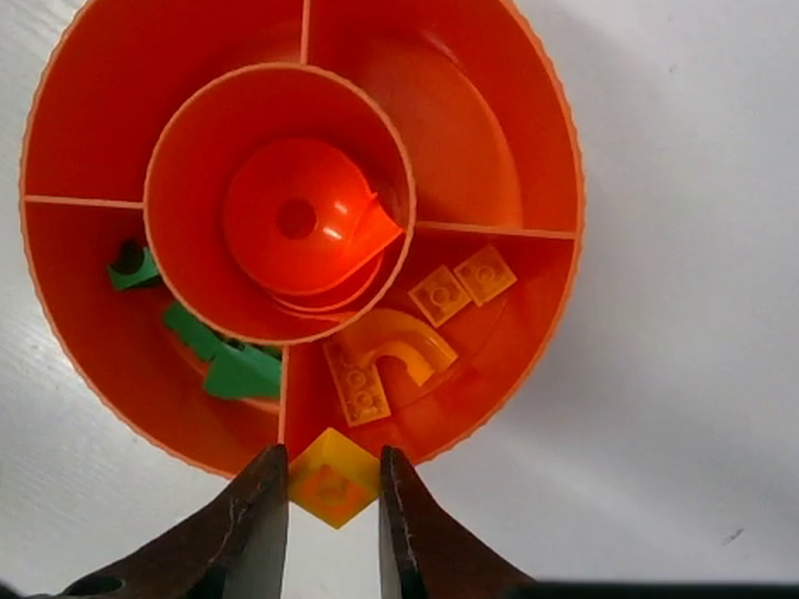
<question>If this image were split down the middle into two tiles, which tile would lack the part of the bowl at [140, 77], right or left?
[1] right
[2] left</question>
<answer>1</answer>
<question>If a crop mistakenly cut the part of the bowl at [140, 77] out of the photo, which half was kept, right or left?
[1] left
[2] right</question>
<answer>2</answer>
